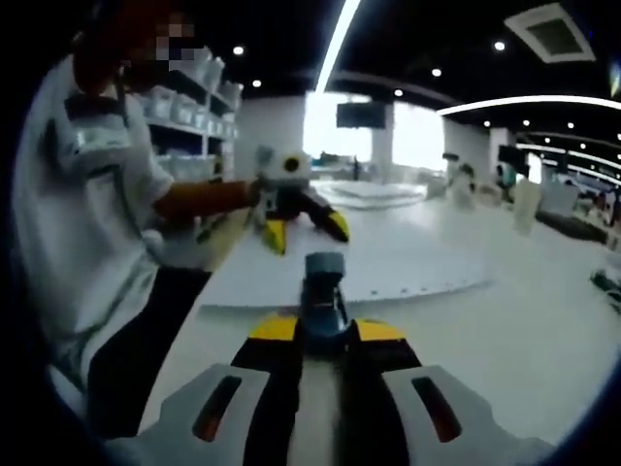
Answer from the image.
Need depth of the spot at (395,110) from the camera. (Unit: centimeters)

400.3

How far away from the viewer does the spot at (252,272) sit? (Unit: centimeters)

19.7

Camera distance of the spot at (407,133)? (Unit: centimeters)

416.1

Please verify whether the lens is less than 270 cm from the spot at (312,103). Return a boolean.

False

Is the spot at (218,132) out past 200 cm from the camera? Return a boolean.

True

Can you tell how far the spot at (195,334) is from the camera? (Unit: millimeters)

108

